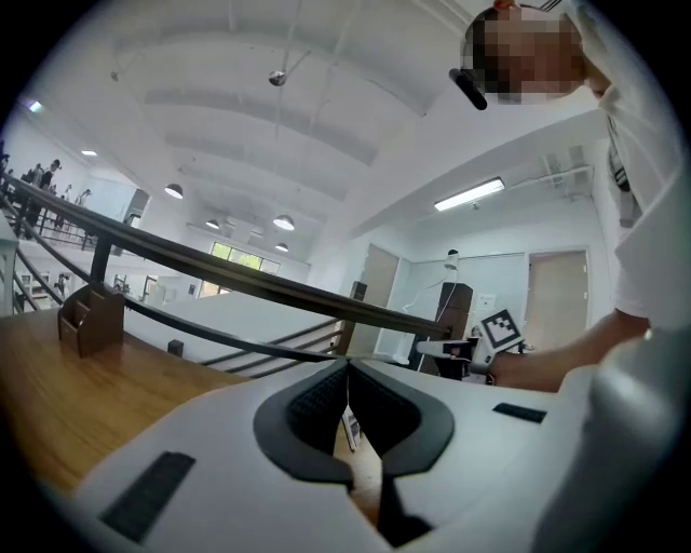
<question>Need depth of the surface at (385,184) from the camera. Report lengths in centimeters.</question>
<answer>Approx. 209.2 centimeters</answer>
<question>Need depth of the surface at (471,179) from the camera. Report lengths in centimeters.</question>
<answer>Approx. 104.2 centimeters</answer>
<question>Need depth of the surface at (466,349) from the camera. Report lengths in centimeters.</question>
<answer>Approx. 22.8 centimeters</answer>
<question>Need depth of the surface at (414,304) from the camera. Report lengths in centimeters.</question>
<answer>Approx. 356.9 centimeters</answer>
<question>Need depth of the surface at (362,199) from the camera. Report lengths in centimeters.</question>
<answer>Approx. 282.8 centimeters</answer>
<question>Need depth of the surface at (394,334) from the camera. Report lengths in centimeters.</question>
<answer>Approx. 354.6 centimeters</answer>
